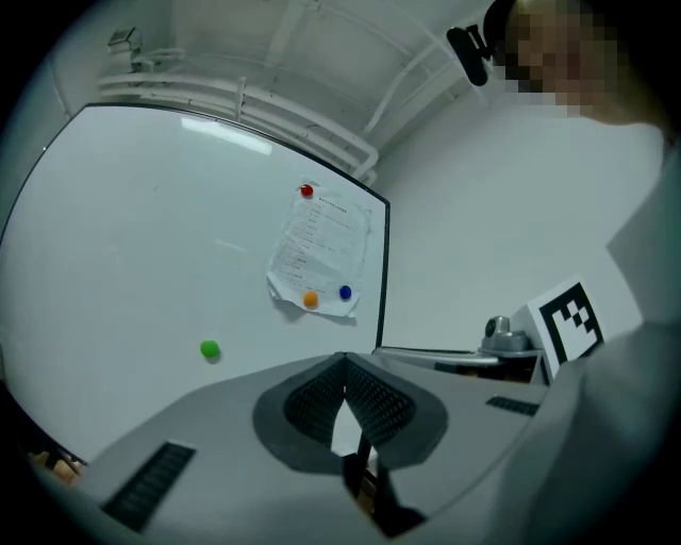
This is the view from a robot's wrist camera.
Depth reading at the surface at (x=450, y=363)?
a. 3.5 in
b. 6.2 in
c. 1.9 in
a.
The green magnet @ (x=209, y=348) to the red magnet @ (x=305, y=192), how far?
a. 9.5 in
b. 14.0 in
b.
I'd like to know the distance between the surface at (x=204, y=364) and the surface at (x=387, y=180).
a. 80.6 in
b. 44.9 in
a.
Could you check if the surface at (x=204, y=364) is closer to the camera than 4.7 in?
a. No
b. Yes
a.
